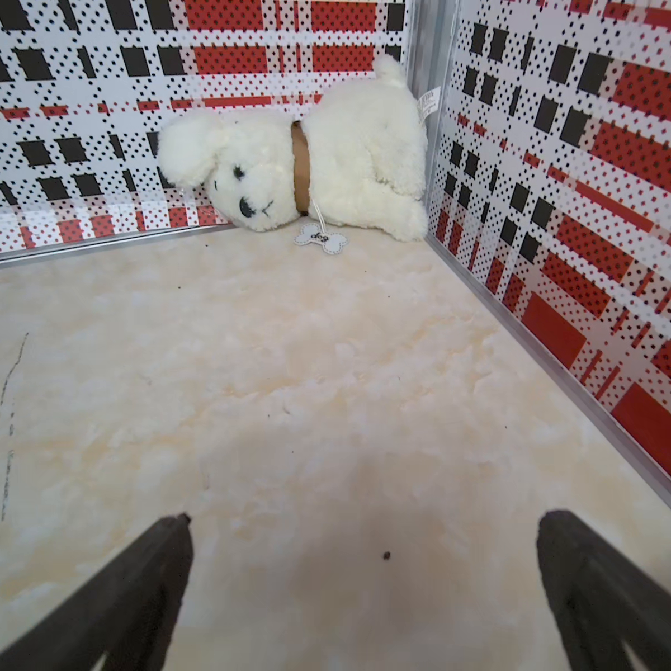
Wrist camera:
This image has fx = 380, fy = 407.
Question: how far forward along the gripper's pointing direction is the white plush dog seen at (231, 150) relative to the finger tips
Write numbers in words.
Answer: thirty-three centimetres

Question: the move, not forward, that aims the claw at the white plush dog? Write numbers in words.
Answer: thirteen centimetres to the left, seven centimetres up

